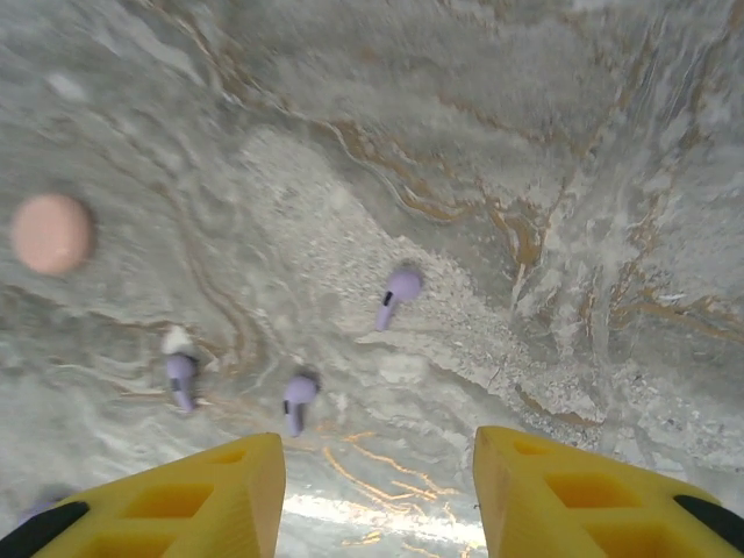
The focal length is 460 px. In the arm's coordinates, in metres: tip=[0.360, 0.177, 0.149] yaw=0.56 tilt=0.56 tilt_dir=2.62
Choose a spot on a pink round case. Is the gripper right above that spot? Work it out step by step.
Pink round case: pixel (52, 233)
Where the gripper would land: (455, 364)
Gap right in the image ≈ -0.227 m
Gap up in the image ≈ 0.074 m
Image right, in the arm's axes = (cos(yaw), sin(yaw)) = (cos(0.56), sin(0.56)) = (0.847, 0.531)
Image up, in the arm's axes = (-sin(yaw), cos(yaw)) = (-0.531, 0.847)
Move = gap right × image right + gap up × image up = -0.227 × (0.847, 0.531) + 0.074 × (-0.531, 0.847) = (-0.232, -0.058) m
Target = tip + move = (0.360, 0.177) + (-0.232, -0.058) = (0.128, 0.119) m
Distance to move = √((-0.232)² + (-0.058)²) = 0.239 m
Lined up (within 0.02 m)? 0.239 ≥ 0.02, so no
